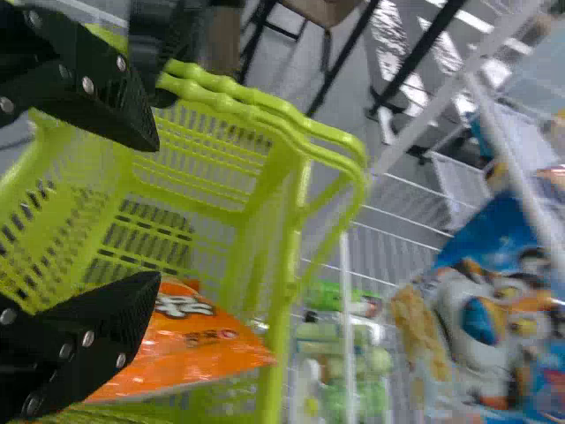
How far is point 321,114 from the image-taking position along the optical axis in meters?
1.985

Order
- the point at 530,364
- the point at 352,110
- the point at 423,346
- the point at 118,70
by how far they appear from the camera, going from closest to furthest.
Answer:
the point at 118,70
the point at 530,364
the point at 423,346
the point at 352,110

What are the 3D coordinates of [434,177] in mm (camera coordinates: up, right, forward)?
(199, 899, 2103)

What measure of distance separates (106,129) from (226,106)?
7.3cm

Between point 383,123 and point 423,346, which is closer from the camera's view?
point 423,346

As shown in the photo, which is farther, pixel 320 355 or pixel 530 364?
pixel 320 355

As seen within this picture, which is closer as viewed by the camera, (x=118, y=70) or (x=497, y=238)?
(x=118, y=70)

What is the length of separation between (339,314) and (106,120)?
668 mm

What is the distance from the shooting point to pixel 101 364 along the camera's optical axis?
0.111 meters

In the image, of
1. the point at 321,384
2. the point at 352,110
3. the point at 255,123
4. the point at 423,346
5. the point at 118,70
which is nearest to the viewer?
the point at 118,70

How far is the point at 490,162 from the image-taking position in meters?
2.198

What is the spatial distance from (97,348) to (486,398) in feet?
1.309

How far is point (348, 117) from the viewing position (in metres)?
2.079

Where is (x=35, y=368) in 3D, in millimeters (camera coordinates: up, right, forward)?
(-43, -68, 93)

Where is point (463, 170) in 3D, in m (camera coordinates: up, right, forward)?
(0.237, 1.074, 2.096)

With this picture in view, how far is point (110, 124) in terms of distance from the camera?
13.7cm

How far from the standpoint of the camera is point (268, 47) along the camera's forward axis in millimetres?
2206

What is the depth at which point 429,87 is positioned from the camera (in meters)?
2.883

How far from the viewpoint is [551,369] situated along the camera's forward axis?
328mm

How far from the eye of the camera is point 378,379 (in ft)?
2.196

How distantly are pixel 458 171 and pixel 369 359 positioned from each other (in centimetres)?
171.8

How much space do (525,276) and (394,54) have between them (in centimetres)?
305.0

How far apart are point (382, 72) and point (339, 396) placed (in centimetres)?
253.8
